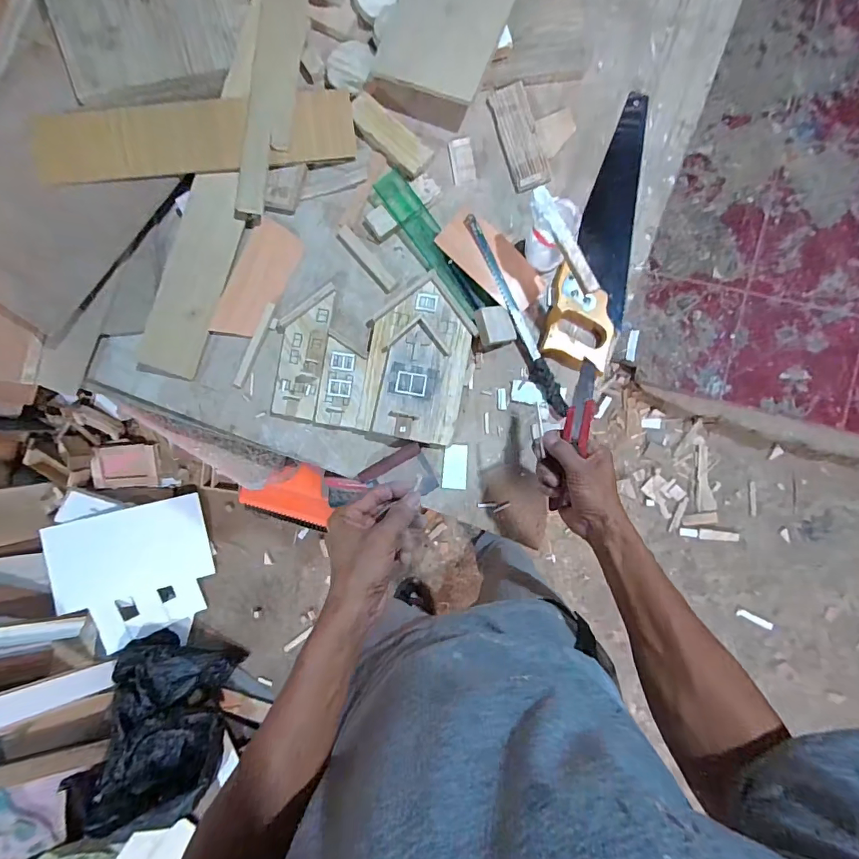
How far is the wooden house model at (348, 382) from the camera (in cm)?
64.7
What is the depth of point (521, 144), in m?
0.65
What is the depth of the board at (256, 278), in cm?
68.3
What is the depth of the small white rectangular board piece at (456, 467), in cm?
65.0
